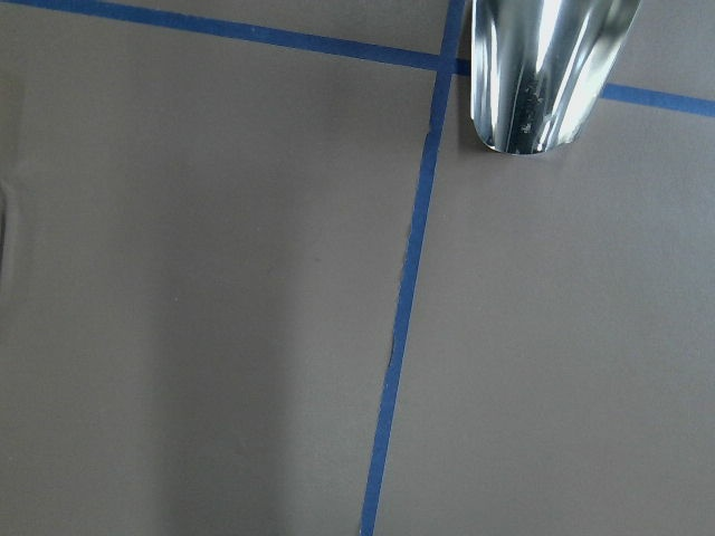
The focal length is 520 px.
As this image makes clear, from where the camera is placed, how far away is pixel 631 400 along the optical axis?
1.181 ft

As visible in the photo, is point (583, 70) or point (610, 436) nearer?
point (583, 70)

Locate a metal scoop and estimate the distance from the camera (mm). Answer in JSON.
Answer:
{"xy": [547, 67], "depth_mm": 320}

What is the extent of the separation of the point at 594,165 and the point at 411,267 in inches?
5.50

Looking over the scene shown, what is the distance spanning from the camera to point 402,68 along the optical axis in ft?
1.110

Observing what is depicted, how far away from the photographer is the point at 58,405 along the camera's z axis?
35.9 centimetres

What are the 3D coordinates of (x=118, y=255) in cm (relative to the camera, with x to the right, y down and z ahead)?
(-16.2, -0.7, 34.9)

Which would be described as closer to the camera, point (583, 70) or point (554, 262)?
point (583, 70)

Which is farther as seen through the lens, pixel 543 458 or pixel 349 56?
pixel 543 458

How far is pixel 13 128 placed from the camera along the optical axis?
340mm

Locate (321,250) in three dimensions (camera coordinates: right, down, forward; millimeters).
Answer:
(-25, -10, 350)

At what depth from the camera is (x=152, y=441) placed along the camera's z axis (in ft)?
1.186

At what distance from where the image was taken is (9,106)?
0.339m

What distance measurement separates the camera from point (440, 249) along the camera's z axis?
350 millimetres

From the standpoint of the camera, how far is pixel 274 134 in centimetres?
34.2

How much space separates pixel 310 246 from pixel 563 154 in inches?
7.10

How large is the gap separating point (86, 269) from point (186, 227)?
2.92 inches

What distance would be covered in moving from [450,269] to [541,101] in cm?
12.2
